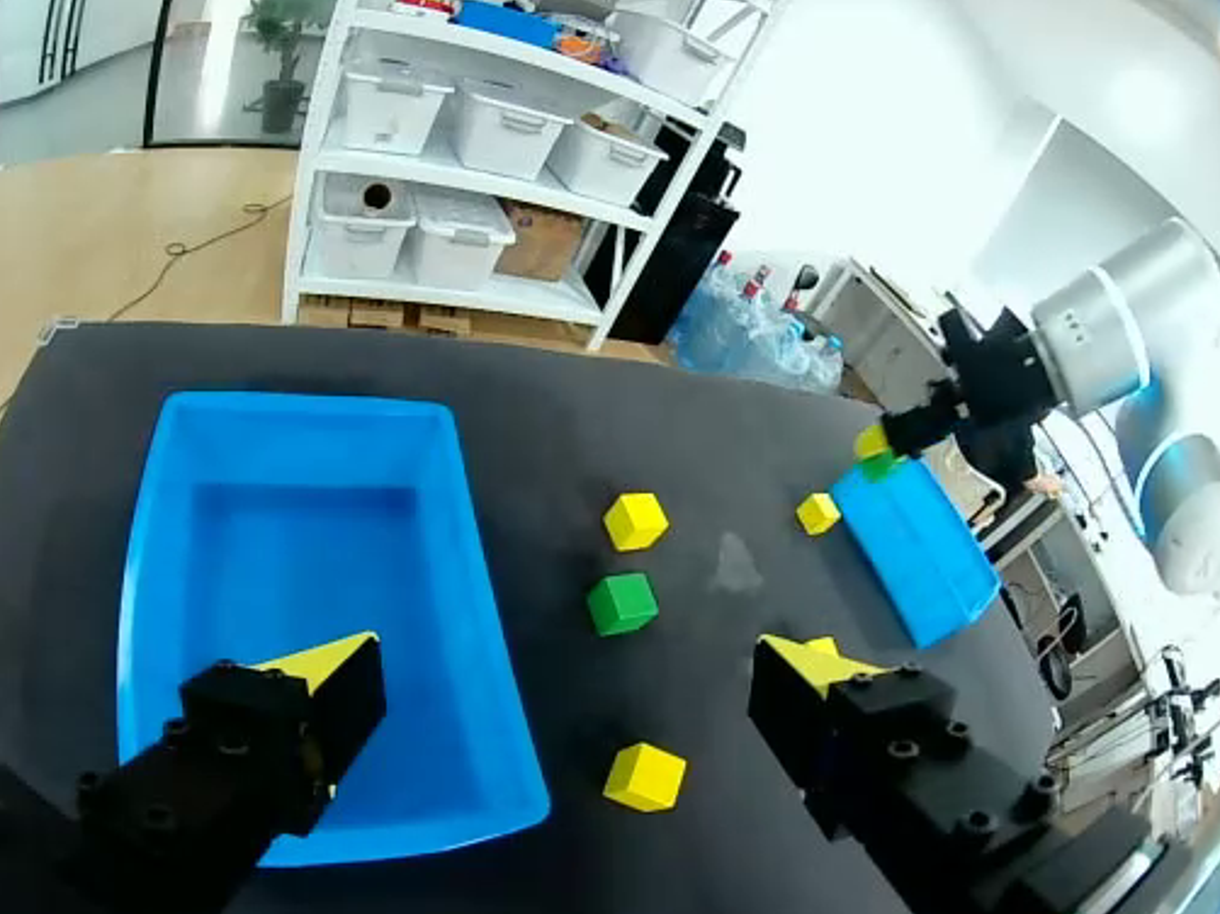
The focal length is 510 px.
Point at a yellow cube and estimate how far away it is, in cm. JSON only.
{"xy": [647, 774], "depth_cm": 23.1}
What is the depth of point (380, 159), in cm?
113.2
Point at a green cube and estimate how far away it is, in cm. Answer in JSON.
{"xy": [620, 601], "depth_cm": 30.4}
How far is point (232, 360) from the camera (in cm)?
33.3
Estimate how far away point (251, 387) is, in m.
0.326
